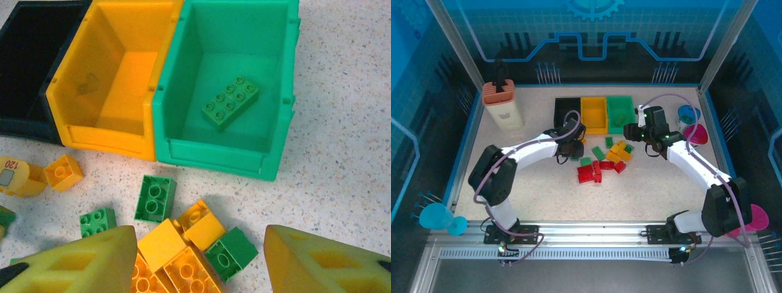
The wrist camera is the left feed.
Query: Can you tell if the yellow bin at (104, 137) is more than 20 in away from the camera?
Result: no
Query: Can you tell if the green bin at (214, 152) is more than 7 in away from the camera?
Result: yes
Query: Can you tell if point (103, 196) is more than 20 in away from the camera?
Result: no
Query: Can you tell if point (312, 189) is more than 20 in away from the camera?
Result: no
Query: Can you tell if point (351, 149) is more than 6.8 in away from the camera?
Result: yes
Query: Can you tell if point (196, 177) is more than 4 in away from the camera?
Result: yes
